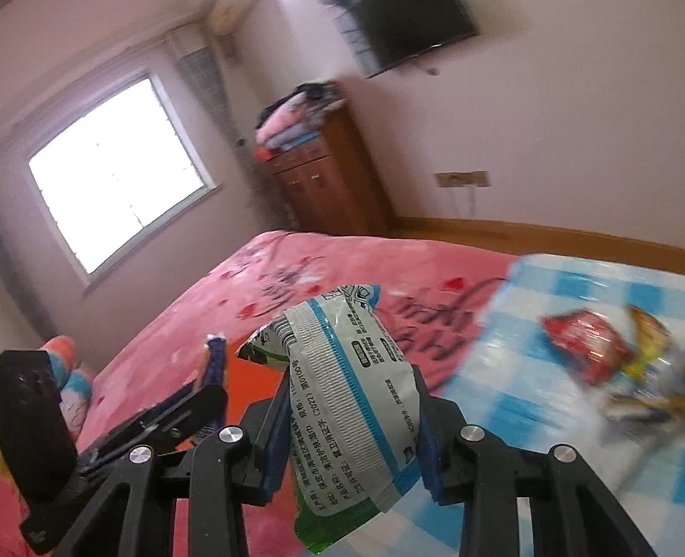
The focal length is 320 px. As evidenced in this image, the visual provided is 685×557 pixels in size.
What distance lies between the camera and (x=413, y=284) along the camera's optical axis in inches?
28.46

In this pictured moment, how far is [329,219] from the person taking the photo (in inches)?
93.18

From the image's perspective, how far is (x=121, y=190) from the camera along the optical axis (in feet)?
7.13

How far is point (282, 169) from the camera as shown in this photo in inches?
94.44

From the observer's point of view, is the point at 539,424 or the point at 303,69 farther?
the point at 303,69

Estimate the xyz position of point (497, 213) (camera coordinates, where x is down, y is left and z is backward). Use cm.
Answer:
(-36.8, -85.2, -157.3)

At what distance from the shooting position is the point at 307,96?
5.455 ft

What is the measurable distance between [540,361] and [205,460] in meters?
0.35

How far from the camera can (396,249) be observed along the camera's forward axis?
34.74 inches

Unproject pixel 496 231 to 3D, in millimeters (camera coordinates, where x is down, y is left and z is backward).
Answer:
(-276, -871, -1633)

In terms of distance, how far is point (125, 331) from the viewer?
227.2cm

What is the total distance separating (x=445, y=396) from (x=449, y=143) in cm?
154.4

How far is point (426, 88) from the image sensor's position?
54.31 inches

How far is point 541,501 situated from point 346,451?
0.194ft

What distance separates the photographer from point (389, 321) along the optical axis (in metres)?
0.66

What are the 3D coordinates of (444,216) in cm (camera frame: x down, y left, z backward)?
(-40.0, -64.4, -190.3)

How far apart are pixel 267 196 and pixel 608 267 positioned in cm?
279.2

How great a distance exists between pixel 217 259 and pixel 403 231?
5.360 ft

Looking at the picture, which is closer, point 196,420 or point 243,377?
point 196,420

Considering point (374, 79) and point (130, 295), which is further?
point (130, 295)

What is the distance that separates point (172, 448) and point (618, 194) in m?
1.57

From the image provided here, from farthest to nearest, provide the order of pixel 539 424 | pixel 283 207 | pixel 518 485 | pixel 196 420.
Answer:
1. pixel 283 207
2. pixel 539 424
3. pixel 196 420
4. pixel 518 485

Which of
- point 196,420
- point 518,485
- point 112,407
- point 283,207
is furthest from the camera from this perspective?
point 283,207
